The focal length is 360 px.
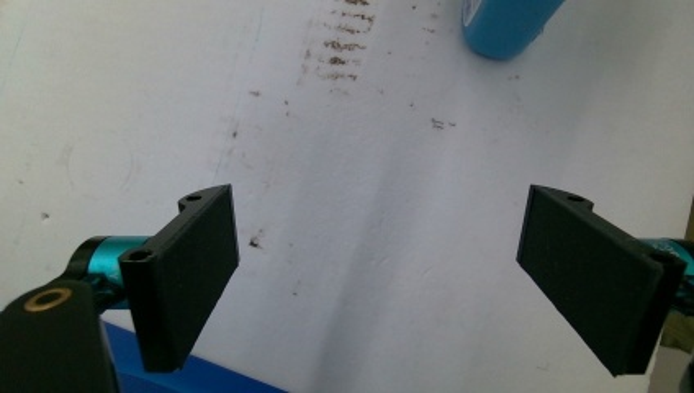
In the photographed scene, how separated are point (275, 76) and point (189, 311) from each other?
201mm

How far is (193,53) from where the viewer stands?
0.253 metres

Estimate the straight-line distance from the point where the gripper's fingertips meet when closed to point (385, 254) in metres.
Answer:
0.122

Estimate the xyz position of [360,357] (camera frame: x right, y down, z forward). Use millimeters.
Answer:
(9, 104, 228)

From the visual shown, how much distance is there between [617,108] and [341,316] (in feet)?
0.728

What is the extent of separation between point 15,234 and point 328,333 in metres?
0.235

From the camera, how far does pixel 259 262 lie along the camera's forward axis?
0.238 m

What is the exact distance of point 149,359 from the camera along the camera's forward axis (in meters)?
0.072

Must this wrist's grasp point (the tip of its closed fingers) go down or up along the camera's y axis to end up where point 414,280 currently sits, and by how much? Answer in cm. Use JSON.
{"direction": "down", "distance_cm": 4.7}

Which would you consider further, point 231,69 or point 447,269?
point 231,69

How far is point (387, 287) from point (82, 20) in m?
0.295

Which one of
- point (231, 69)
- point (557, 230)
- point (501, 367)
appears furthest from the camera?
point (231, 69)

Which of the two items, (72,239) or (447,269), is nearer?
(447,269)

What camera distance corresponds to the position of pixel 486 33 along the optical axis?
0.687ft

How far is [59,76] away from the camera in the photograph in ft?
0.856

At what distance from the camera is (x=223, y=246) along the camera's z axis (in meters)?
0.098

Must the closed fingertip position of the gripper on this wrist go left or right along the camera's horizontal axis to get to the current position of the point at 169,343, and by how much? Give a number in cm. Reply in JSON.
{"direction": "left", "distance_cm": 4.6}

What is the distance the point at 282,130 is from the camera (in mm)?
243

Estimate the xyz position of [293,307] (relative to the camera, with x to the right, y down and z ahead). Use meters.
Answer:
(-0.035, 0.073, 0.234)

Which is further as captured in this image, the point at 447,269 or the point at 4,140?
the point at 4,140

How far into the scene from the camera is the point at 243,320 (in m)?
0.236

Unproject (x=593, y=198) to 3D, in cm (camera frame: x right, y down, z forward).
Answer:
(15.5, 0.1, 22.3)

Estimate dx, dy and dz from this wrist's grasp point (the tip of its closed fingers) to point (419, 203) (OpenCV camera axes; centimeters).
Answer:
(3.8, -0.3, 11.8)

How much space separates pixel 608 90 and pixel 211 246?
10.09 inches

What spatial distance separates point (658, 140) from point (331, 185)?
0.209 metres

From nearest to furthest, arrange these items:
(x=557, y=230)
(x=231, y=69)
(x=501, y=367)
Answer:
(x=557, y=230), (x=501, y=367), (x=231, y=69)

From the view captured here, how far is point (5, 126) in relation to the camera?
261 millimetres
